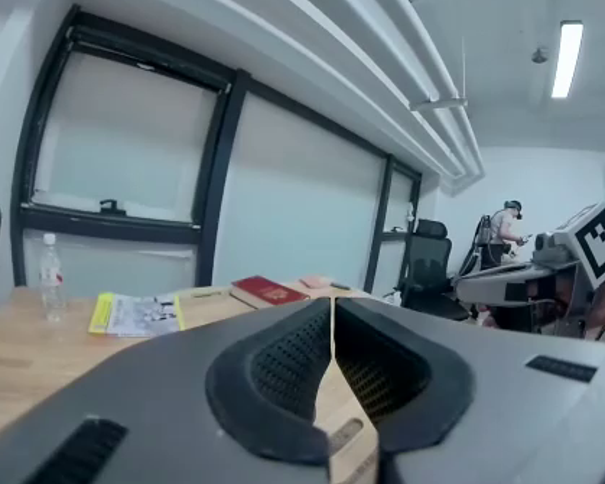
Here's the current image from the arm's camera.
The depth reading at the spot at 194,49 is 77.9 centimeters.
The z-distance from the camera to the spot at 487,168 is 268.8 centimeters.
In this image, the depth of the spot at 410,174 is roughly 250.3 centimeters.
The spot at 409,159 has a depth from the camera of 217.3 centimeters.
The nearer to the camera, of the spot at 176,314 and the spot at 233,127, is the spot at 176,314.
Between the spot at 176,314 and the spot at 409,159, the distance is 249.9 centimeters.
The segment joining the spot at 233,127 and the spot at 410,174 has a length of 233.4 centimeters.
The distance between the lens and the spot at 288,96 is 119.5 centimeters.
